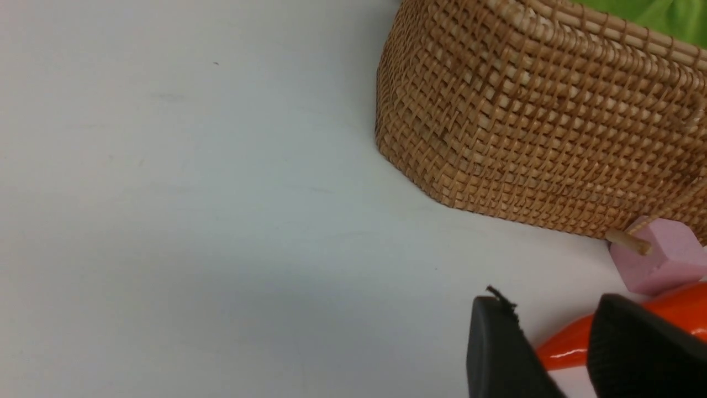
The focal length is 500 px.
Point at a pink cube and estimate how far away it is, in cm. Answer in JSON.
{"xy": [654, 272], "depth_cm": 29.3}
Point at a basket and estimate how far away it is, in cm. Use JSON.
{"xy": [541, 120], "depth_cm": 26.4}
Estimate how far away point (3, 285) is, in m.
0.20
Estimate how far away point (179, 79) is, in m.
0.32
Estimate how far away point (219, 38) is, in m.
0.37
